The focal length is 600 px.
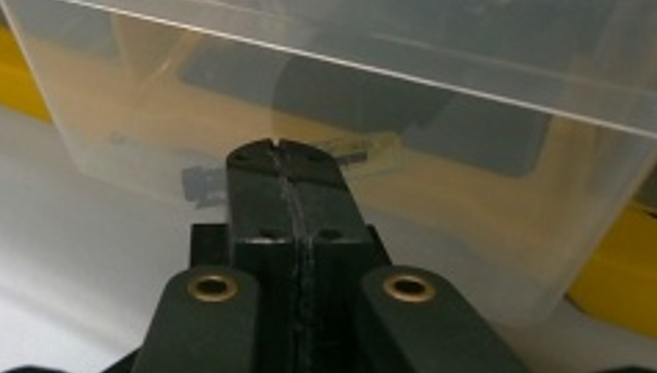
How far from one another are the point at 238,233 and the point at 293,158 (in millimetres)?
23

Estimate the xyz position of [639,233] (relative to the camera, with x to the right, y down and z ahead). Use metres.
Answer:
(0.065, 0.010, 0.141)

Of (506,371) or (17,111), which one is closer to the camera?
(506,371)

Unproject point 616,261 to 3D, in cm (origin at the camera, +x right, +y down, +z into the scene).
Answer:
(5.9, 1.5, 13.8)

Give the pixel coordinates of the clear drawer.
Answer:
[360, 1]

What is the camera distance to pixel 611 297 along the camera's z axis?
0.477 ft

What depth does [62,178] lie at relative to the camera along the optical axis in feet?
0.583

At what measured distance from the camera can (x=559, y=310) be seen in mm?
157

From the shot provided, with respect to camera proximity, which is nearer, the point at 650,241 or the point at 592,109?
the point at 592,109

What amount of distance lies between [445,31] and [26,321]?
0.132 meters

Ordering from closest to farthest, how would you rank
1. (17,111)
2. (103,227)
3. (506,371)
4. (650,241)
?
1. (506,371)
2. (650,241)
3. (103,227)
4. (17,111)

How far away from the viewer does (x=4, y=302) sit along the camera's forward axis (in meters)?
0.150

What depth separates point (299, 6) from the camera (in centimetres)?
6.9

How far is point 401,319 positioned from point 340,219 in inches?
0.74

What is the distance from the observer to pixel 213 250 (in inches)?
3.40

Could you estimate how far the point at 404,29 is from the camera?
0.218 feet

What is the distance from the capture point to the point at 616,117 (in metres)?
0.066
